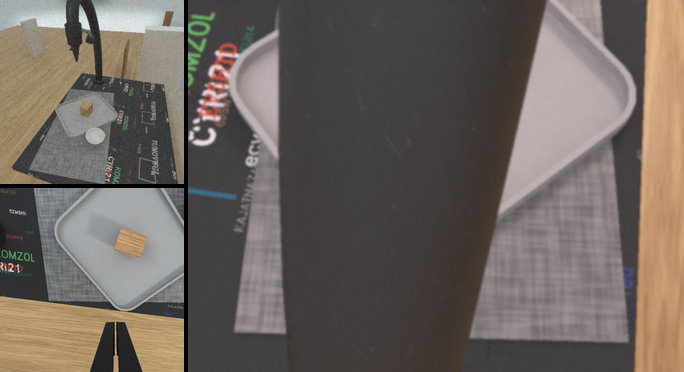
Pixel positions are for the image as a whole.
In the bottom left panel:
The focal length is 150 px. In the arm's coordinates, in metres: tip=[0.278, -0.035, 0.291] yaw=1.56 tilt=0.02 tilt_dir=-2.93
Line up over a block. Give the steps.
Block: pixel (130, 242)
Where the gripper would land: (115, 258)
Error right in the picture ≈ 0.033 m
Error up in the picture ≈ 0.042 m
Picture right, in the arm's axes = (cos(yaw), sin(yaw)) = (cos(1.56), sin(1.56)) = (0.011, 1.000)
Picture up, in the arm's axes = (-sin(yaw), cos(yaw)) = (-1.000, 0.011)
Move = error right * picture right + error up * picture up = 0.033 * (0.011, 1.000) + 0.042 * (-1.000, 0.011) = (-0.042, 0.033) m
Target = tip + move = (0.278, -0.035) + (-0.042, 0.033) = (0.236, -0.002) m
Length of the move = sqrt((-0.042)^2 + 0.033^2) = 0.053 m
Already lined up (within 0.02 m)? 0.053 >= 0.02, so no
